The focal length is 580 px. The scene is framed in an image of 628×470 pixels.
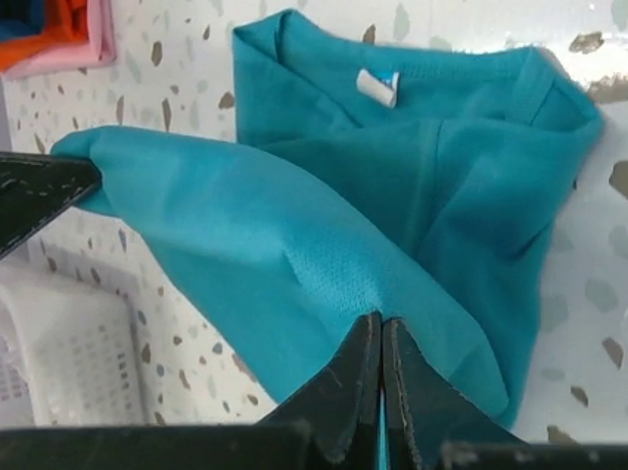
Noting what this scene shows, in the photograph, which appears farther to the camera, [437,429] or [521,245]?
[521,245]

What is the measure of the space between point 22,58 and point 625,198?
53.2 cm

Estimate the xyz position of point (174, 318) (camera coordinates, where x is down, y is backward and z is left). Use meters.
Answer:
(0.072, -0.509, 0.117)

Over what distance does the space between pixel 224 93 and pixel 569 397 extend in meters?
0.284

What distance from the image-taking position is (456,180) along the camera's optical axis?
25.9cm

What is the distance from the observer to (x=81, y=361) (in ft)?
1.702

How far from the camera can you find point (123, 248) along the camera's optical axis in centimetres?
55.6

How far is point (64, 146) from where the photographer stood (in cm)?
29.7

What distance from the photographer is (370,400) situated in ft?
0.293

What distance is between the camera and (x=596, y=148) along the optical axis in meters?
0.224

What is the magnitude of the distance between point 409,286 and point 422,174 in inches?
4.69

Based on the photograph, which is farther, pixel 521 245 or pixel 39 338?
pixel 39 338

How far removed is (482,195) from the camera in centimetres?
24.6

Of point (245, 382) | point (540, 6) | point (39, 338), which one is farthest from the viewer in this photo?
point (39, 338)

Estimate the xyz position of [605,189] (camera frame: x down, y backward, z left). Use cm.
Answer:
(-1.9, -22.4, -11.8)

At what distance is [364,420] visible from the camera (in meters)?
0.079

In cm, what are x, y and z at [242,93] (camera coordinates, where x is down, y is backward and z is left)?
(-8.5, -35.9, 4.2)

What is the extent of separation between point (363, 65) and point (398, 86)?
0.025 meters

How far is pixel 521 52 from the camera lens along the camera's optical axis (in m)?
0.238

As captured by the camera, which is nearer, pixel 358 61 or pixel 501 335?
pixel 501 335

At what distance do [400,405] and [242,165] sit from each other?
143 mm

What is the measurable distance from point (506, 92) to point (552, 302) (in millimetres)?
95

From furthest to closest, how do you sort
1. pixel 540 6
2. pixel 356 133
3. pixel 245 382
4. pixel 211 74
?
1. pixel 245 382
2. pixel 211 74
3. pixel 356 133
4. pixel 540 6
